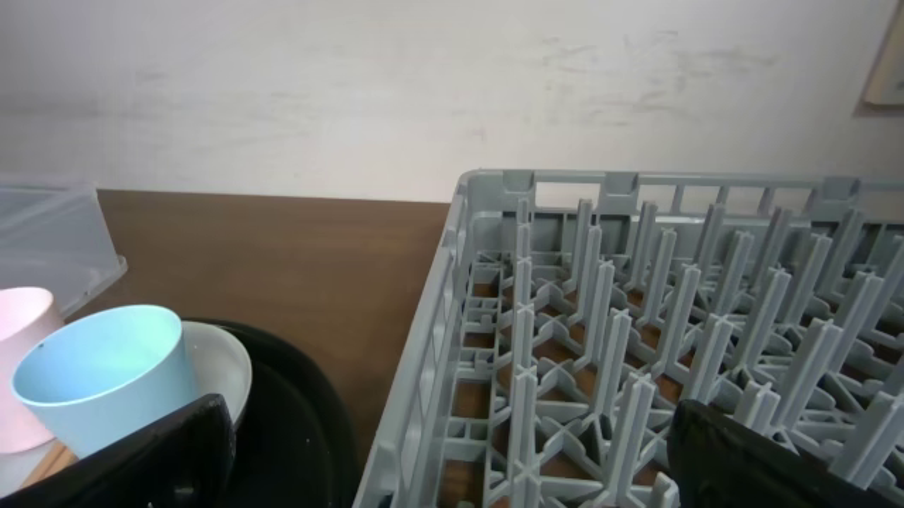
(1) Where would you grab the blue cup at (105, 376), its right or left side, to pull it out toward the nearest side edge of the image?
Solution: left
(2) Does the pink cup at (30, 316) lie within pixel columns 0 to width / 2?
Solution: yes
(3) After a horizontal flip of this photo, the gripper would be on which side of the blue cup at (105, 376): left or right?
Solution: left
